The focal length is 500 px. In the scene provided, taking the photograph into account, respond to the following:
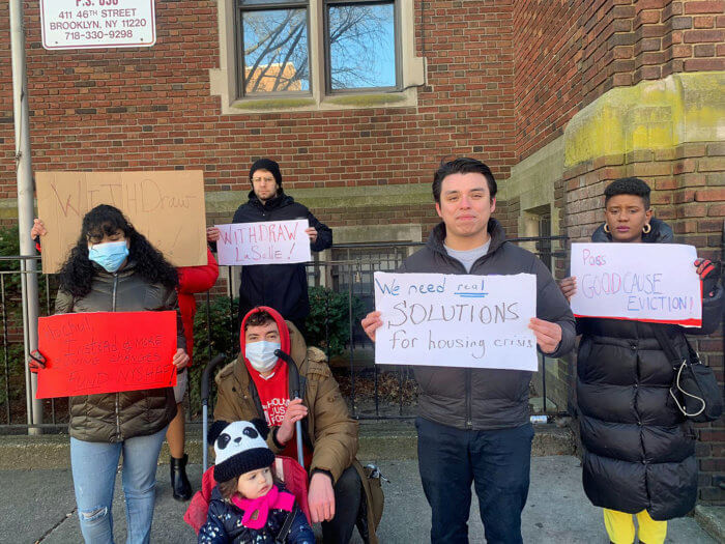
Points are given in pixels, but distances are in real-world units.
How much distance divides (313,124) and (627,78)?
3674 mm

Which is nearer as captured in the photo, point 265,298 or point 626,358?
point 626,358

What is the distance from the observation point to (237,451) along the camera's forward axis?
1970 mm

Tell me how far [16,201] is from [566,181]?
618 cm

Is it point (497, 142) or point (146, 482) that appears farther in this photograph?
point (497, 142)

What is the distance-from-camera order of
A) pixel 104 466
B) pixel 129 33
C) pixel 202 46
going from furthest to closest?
1. pixel 202 46
2. pixel 129 33
3. pixel 104 466

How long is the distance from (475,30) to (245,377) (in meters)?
5.19

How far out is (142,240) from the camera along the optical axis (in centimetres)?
241

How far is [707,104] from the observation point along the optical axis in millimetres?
2957

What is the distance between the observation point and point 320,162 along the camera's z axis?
6035mm

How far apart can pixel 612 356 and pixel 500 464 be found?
868 mm

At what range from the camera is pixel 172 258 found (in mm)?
3111

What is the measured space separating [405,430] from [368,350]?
77.2 inches

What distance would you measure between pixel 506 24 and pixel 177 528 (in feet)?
19.8

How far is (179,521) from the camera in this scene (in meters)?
3.09

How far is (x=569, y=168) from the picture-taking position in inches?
151

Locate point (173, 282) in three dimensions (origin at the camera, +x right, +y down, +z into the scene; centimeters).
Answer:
(-95, 5, 249)

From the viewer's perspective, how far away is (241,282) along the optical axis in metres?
3.40

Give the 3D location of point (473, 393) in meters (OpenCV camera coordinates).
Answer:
(0.44, 0.48, 1.97)

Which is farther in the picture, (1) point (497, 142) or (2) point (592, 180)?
(1) point (497, 142)

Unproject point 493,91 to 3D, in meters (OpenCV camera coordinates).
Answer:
(1.57, -2.16, 5.95)

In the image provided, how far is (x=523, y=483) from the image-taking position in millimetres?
1988

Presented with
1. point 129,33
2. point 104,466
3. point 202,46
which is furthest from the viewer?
point 202,46
